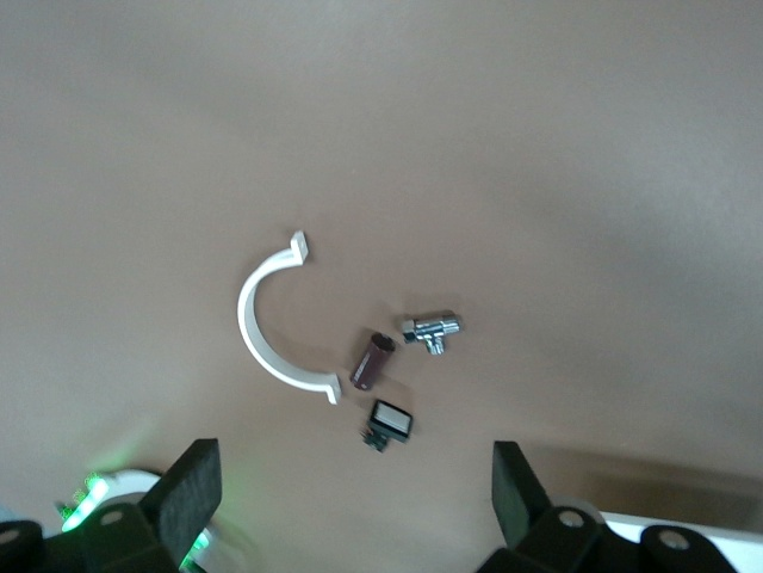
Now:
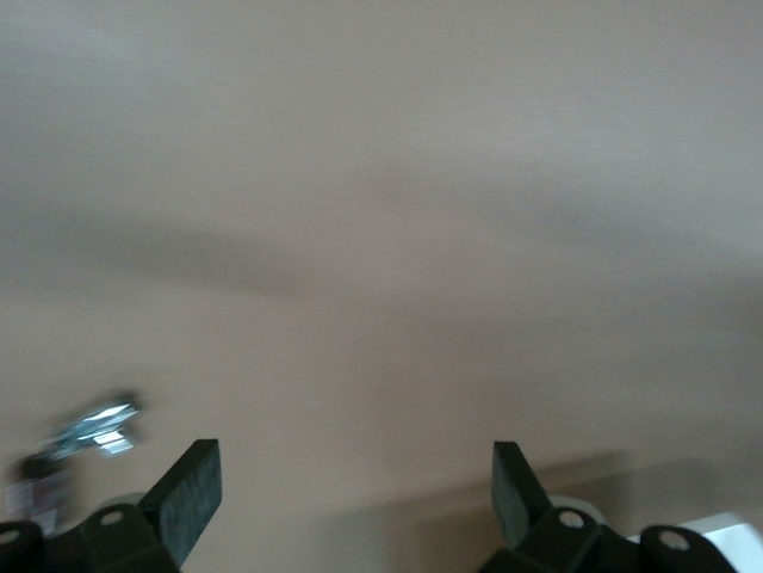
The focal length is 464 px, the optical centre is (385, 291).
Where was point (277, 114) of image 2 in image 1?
[653, 178]
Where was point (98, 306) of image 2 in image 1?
[470, 256]
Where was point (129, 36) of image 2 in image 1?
[588, 104]
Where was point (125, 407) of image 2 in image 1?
[453, 325]
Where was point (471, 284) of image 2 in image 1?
[719, 327]
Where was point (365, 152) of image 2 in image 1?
[697, 219]
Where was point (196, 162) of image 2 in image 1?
[584, 191]
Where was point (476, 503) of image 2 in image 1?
[635, 473]
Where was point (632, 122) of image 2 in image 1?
out of view
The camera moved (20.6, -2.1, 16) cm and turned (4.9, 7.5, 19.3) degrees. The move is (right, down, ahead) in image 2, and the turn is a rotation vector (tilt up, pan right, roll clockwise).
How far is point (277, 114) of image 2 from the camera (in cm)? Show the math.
Match in image 1: (653, 178)
Lens distortion: small
With the camera's turn undone = (653, 178) rotated by (-4.9, -7.5, -19.3) degrees = (533, 158)
Shift in x = 533 - 277 = 256 px
Pixels from centre = 533 - 385 = 148 px
Depth = (focal length · move right - pixels from centre · move ahead) / shift = (464 · 20.6 - 148 · 16) / 256 = (9558.4 - 2368) / 256 = 7190.4 / 256 = 28.1 cm
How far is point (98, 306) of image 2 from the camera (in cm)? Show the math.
Match in image 1: (470, 256)
Lens distortion: small
With the camera's turn undone = (470, 256) rotated by (-4.9, -7.5, -19.3) degrees = (400, 280)
Shift in x = 400 - 98 = 302 px
Pixels from centre = 400 - 385 = 15 px
Depth = (focal length · move right - pixels from centre · move ahead) / shift = (464 · 20.6 - 15 · 16) / 302 = (9558.4 - 240) / 302 = 9318.4 / 302 = 30.9 cm
